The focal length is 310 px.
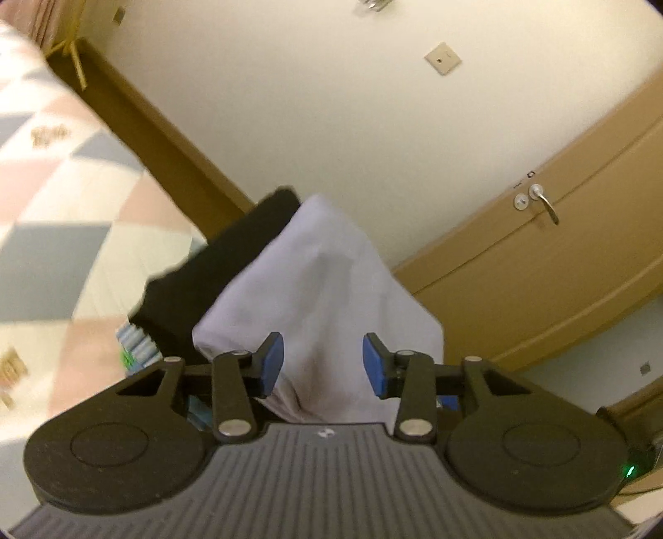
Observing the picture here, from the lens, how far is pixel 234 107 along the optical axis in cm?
108.2

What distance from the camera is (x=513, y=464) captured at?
0.043 m

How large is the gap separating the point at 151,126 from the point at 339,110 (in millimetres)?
927

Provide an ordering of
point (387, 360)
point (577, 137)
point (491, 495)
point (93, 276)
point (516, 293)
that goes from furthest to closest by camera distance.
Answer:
point (516, 293)
point (577, 137)
point (93, 276)
point (387, 360)
point (491, 495)

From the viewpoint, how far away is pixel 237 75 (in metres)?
1.001

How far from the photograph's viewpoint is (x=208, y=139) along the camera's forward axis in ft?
3.913

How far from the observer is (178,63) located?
100.6cm

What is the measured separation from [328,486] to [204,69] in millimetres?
1366

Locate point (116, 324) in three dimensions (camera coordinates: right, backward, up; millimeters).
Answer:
(-248, -300, -71)

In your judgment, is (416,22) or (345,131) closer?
(416,22)

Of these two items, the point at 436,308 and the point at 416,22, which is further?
the point at 436,308

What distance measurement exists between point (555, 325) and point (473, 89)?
96.8 centimetres

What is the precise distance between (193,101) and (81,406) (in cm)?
137.6

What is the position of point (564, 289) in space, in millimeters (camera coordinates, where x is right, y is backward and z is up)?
(906, -916, -96)

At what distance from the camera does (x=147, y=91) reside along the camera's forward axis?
3.651 feet

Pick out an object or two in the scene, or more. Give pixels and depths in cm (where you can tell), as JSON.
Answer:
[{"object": "metal handle", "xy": [547, 207], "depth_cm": 80.4}, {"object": "wooden skirting", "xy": [177, 139], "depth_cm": 122.7}, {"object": "light grey folded garment", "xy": [327, 286]}, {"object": "patchwork bedspread", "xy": [62, 232], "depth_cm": 27.9}]

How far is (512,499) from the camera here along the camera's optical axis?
0.113 feet

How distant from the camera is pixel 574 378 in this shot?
974mm
